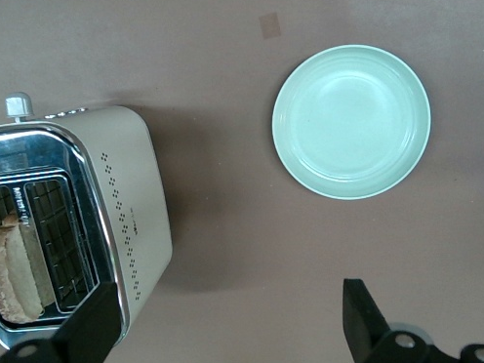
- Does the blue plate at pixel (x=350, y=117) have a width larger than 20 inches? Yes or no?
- No.
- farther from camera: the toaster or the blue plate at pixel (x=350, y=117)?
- The blue plate.
